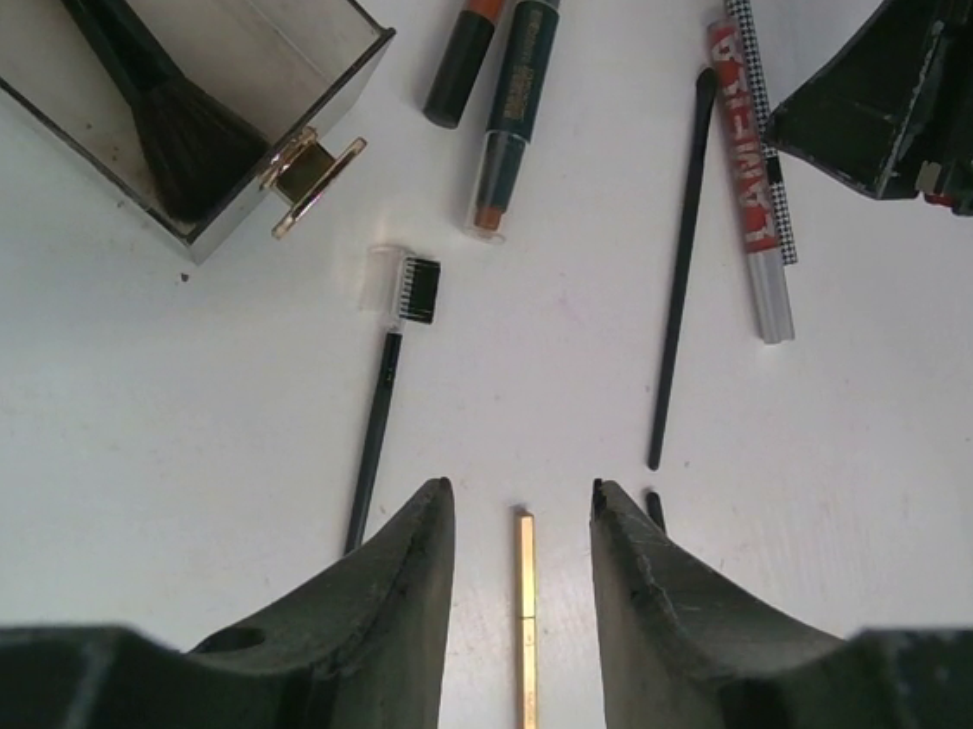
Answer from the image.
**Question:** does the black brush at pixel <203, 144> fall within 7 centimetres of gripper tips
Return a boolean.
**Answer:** false

